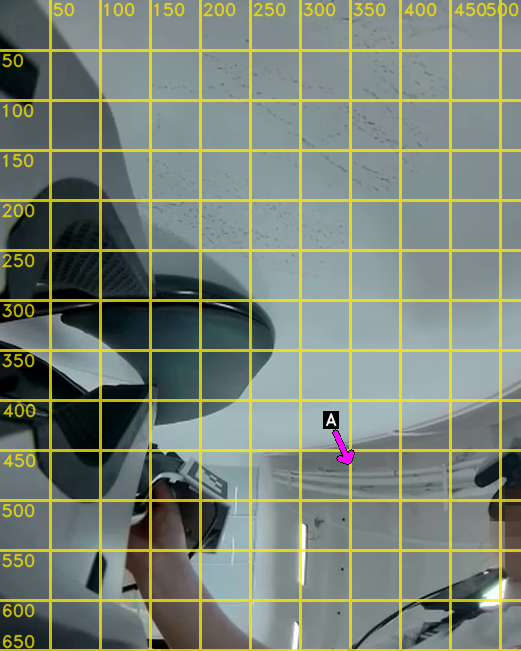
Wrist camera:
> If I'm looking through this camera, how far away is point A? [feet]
~8.1 ft.
